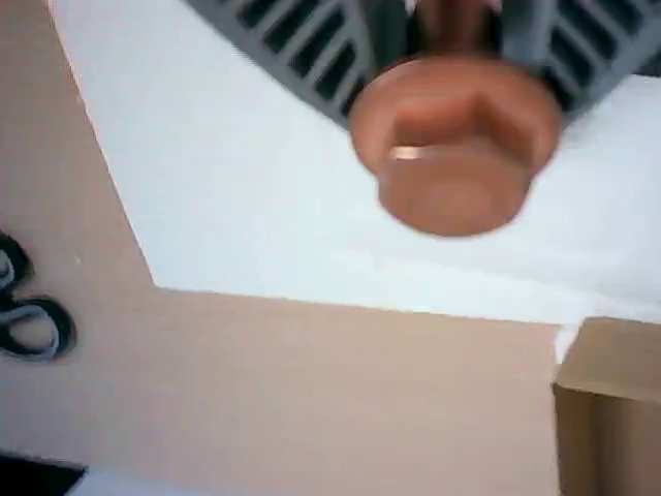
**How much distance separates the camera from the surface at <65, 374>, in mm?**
269 mm

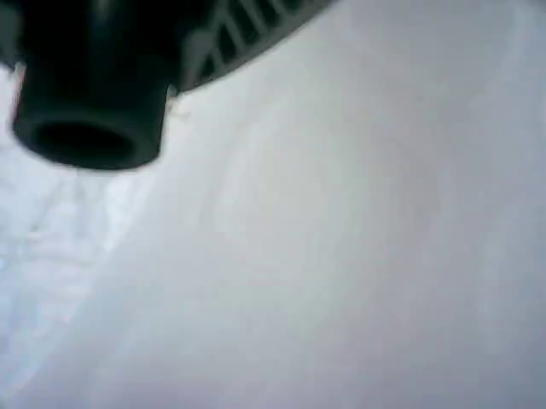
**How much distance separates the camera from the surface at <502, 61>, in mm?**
185 mm

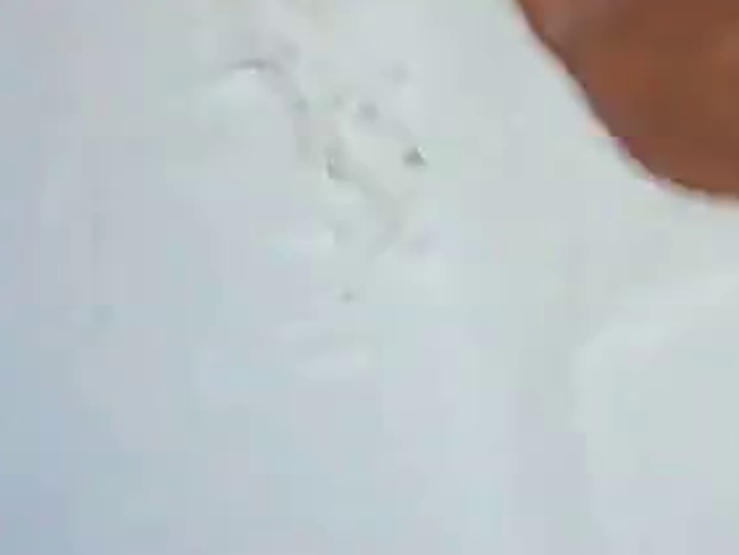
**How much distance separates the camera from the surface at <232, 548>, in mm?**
232 mm

